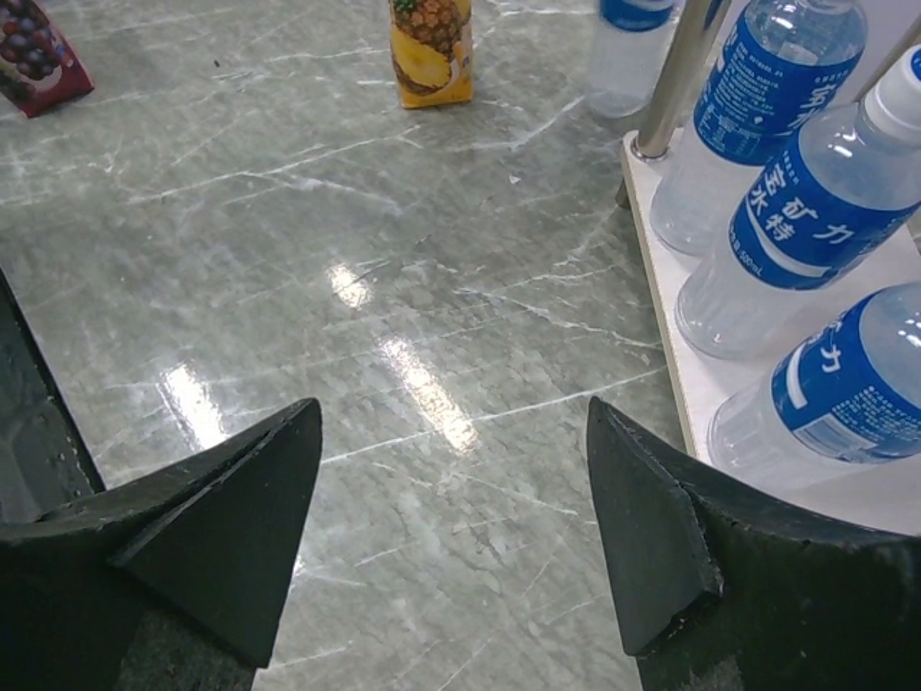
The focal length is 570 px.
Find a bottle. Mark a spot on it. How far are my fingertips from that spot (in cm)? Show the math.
Where the fingertips would meet: at (451, 413), depth ≈ 14.9 cm
Bottle: at (839, 190), depth ≈ 23.6 cm
Ahead = object depth - fingertip depth = 23.6 - 14.9 = 8.7 cm
Right of the fingertips ≈ 16.1 cm
Down from the fingertips ≈ -8.3 cm
Total distance = sqrt(ahead^2 + right^2 + down^2) = sqrt(8.7^2 + 16.1^2 + (-8.3)^2) = 20.1 cm
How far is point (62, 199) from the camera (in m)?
0.515
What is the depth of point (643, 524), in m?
0.096
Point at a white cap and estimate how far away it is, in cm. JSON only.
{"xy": [894, 101], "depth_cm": 21.0}
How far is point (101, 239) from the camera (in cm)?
49.8
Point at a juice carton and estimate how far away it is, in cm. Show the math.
Pixel: (429, 29)
Edge pixels: (391, 54), (470, 52)
Size in the image = sqrt((470 - 391)^2 + (54 - 52)^2) = 79 px
Actual size ≈ 7.1 cm
Distance = focal length * actual size / size in the image = 570 * 7.1 / 79 = 51.2 cm
